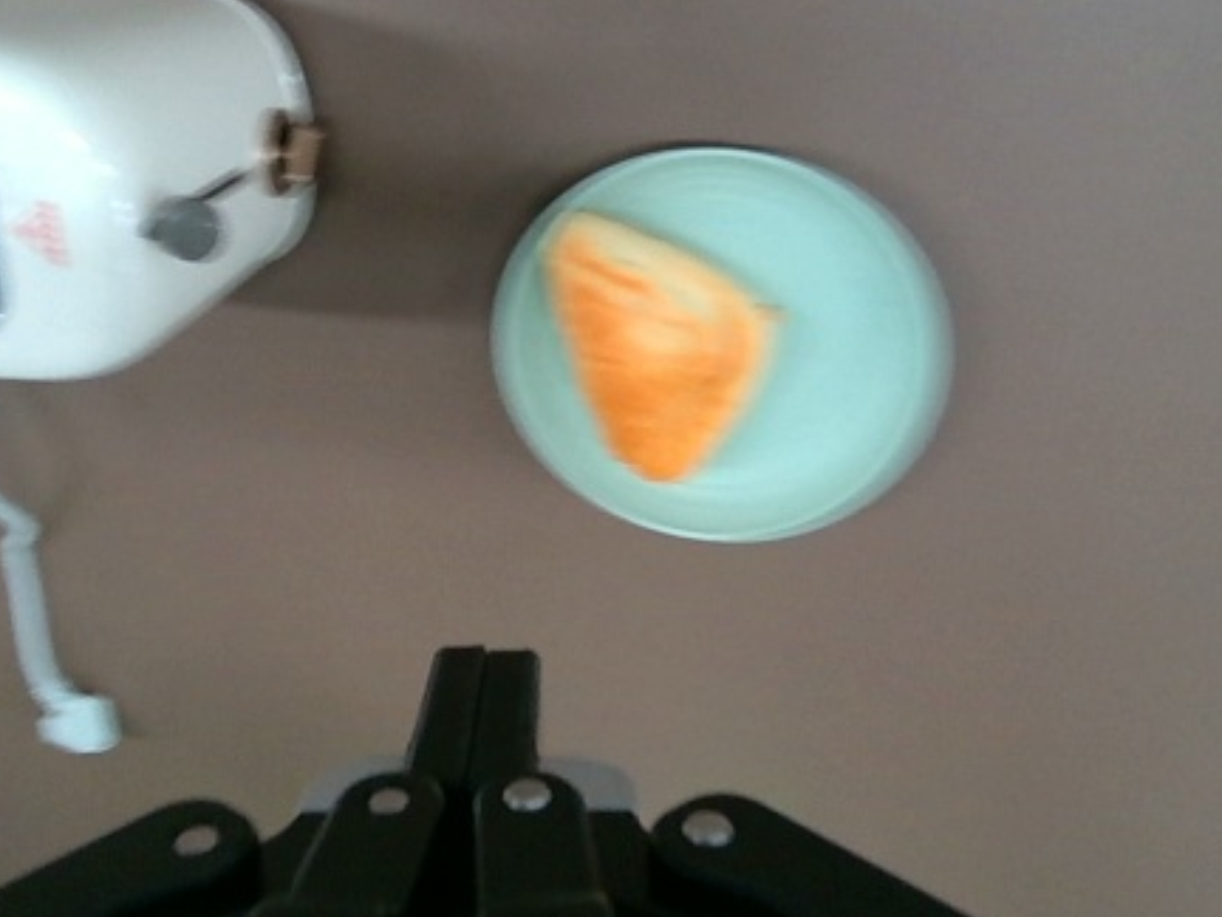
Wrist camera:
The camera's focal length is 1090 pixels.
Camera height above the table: 478 millimeters
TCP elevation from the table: 361 millimeters
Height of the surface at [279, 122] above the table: 41 millimeters
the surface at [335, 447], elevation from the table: 0 millimeters
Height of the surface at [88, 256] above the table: 159 millimeters
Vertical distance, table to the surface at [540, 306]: 16 millimeters
